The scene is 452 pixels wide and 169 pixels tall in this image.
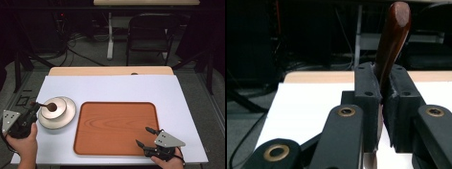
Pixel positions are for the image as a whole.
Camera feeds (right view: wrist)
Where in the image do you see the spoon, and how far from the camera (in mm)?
[392,37], 78 mm

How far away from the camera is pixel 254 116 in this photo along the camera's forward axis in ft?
4.59

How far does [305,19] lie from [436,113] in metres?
1.69

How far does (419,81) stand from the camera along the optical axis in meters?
0.52

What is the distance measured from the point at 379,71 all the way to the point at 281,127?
281 millimetres

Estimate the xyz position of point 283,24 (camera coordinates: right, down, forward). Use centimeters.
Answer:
(-46.1, -50.5, 181.1)

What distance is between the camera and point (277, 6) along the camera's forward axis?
1.75 metres

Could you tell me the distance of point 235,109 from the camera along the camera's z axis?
145.1 cm

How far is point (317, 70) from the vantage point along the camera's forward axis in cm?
186.8

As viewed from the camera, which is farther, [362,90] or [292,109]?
[292,109]

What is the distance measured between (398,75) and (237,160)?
1.21 meters

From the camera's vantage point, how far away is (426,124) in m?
0.07

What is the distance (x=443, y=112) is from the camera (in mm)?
71

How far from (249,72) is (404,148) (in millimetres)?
1580

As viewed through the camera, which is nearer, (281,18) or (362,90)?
(362,90)

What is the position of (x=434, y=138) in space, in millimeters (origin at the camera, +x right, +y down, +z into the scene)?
(28, 16, 59)

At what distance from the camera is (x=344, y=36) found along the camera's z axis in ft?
6.18

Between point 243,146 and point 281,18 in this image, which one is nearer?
point 243,146
